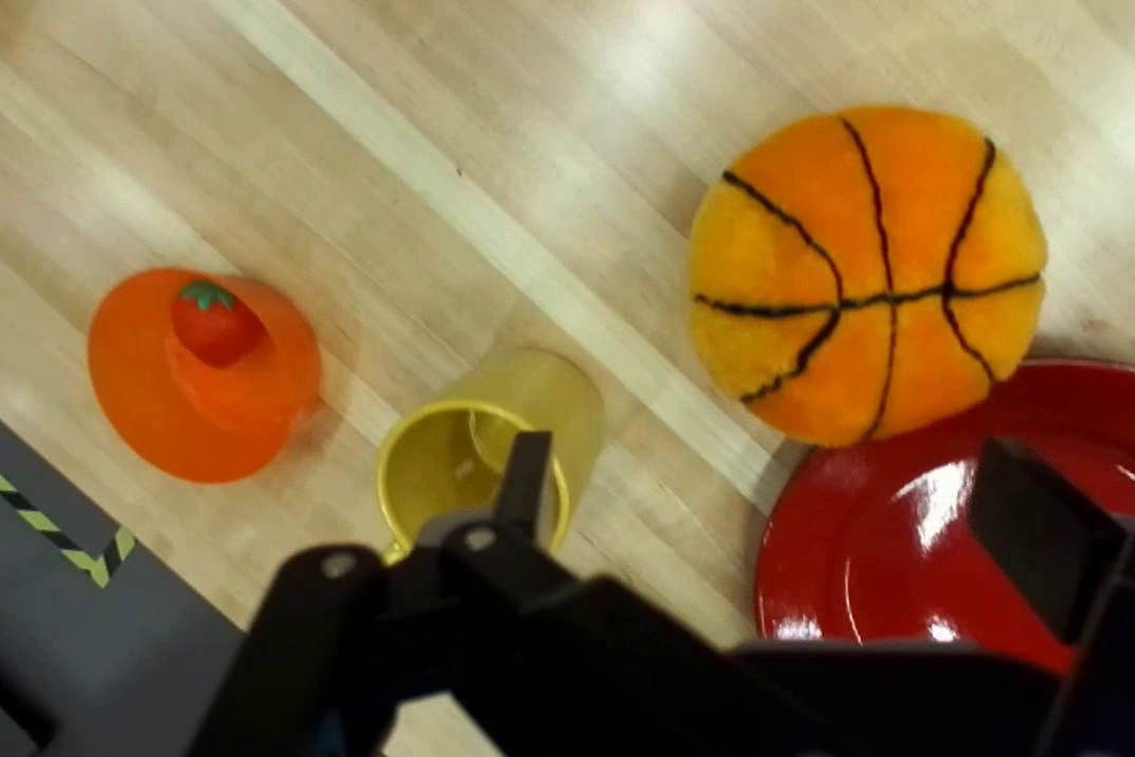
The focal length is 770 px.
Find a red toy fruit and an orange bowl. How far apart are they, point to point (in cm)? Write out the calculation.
Red toy fruit: pixel (219, 326), depth ~ 39.1 cm
Orange bowl: pixel (150, 390), depth ~ 43.1 cm
Difference in the image plane ~ 6.8 cm
Depth difference = 43.1 - 39.1 = 4.0 cm
Distance = sqrt(difference in the image plane**2 + depth difference**2) = sqrt(6.8**2 + 4.0**2) = 7.9 cm
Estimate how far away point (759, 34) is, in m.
0.351
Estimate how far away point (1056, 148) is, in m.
0.340
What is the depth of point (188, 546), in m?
0.488
